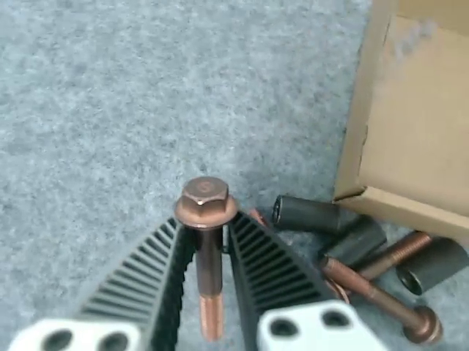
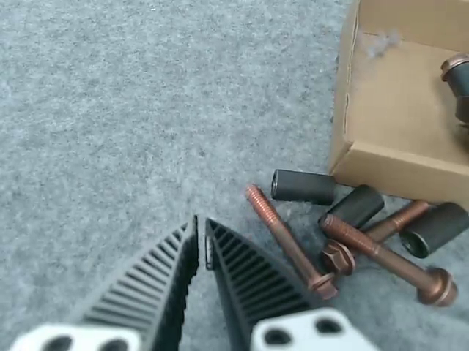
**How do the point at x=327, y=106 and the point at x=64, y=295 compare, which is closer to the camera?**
The point at x=64, y=295.

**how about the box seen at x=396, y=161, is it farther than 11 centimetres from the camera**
Yes.

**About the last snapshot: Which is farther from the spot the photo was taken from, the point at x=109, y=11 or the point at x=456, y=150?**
The point at x=109, y=11.

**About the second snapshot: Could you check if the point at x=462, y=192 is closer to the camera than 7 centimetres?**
No.

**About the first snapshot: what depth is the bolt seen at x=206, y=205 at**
10.7 centimetres.

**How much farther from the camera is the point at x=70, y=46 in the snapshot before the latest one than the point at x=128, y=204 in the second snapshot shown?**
3.1 centimetres.

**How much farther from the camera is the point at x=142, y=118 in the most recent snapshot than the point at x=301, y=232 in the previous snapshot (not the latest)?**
3.0 centimetres.

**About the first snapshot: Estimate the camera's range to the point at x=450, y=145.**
20.9 centimetres.

